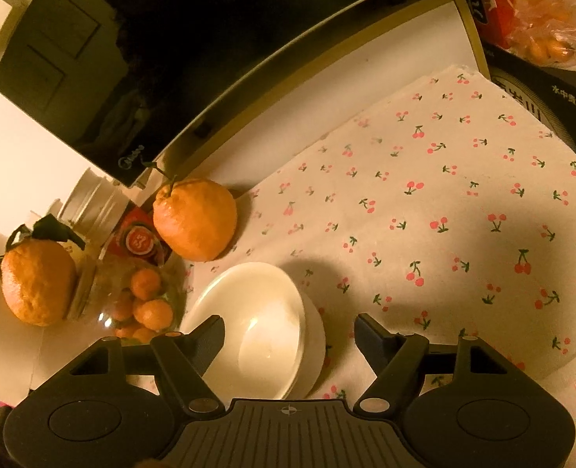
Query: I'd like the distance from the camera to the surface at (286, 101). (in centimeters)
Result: 31.5 cm.
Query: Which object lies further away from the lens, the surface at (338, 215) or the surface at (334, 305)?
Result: The surface at (338, 215).
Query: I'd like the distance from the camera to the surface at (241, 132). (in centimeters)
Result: 33.7 cm.
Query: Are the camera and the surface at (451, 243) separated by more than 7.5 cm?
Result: Yes.
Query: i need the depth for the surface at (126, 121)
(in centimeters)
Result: 25.0 cm.
